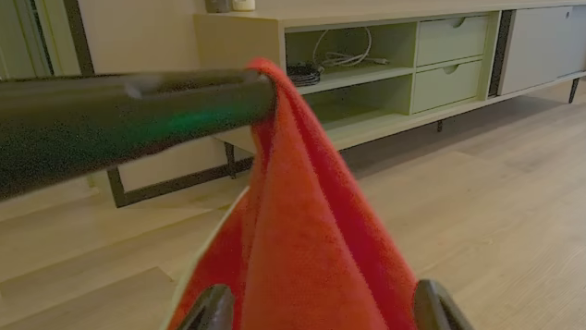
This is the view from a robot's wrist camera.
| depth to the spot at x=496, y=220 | 1.27 metres. |
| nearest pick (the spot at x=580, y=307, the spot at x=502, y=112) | The spot at x=580, y=307. |
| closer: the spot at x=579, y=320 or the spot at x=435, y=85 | The spot at x=579, y=320. |
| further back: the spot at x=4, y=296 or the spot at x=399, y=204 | The spot at x=399, y=204. |
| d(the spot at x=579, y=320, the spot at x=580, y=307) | 0.04 metres. |
